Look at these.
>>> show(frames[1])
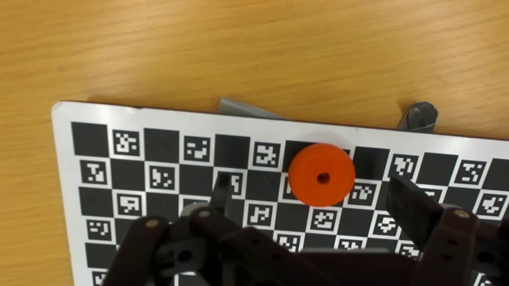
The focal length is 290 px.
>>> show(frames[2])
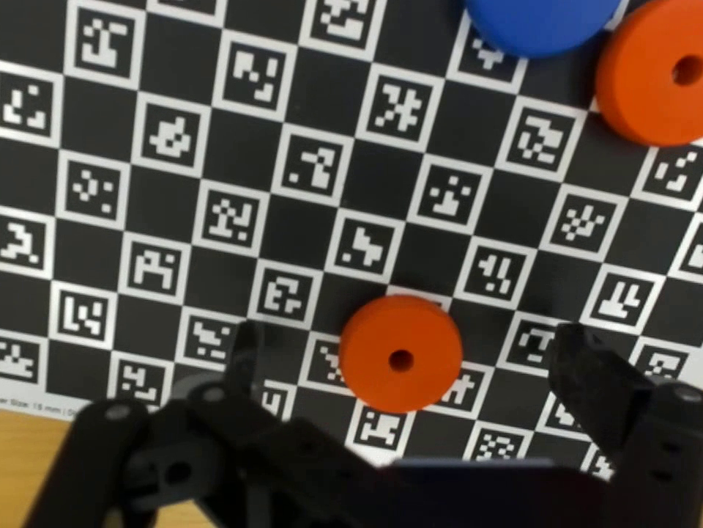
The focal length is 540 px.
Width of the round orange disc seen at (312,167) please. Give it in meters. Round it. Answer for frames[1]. Approx. 0.04 meters
